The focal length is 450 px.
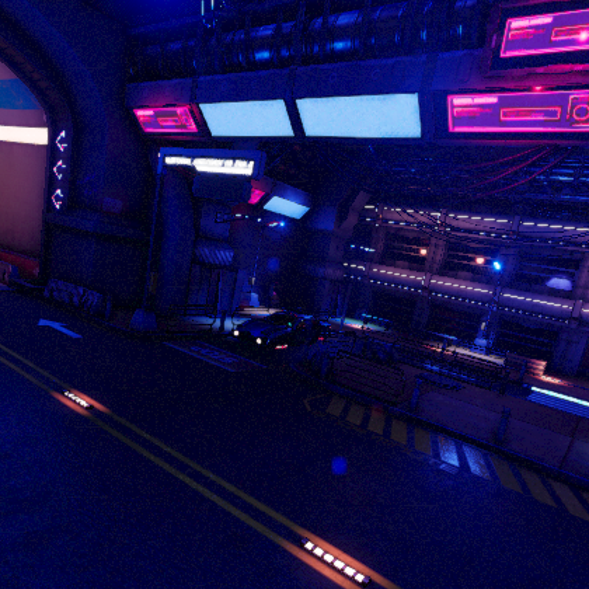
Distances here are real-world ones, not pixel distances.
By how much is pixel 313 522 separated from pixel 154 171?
20.1 m

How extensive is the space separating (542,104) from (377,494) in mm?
10549

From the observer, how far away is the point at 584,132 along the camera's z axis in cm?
1190

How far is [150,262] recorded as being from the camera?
1869cm

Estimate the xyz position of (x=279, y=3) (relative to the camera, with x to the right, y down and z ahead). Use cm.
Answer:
(-47, -970, 1665)

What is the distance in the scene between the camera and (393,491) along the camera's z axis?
29.3 ft

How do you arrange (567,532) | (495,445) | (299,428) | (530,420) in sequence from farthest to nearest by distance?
(530,420) > (495,445) > (299,428) > (567,532)

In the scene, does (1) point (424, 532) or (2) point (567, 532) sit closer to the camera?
(1) point (424, 532)

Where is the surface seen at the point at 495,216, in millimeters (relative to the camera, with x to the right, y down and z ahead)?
(13548, -5007, 30818)

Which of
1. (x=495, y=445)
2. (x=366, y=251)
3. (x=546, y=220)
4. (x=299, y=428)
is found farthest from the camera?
(x=366, y=251)

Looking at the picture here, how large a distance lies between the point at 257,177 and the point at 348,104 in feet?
12.3

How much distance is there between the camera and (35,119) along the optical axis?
26.1 metres

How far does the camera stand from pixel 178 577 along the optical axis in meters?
5.54

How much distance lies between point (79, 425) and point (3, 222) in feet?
79.9

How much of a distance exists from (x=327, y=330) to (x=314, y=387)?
23.5ft

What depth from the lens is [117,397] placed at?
11.4 m

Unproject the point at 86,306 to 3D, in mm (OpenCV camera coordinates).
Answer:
(-9402, 672, 20559)

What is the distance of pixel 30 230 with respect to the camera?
1078 inches

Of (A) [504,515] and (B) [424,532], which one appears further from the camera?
(A) [504,515]

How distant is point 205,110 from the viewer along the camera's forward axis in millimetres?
19430

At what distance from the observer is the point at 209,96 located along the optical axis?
742 inches

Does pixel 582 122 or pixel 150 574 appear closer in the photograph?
pixel 150 574

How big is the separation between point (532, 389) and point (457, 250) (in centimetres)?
1371
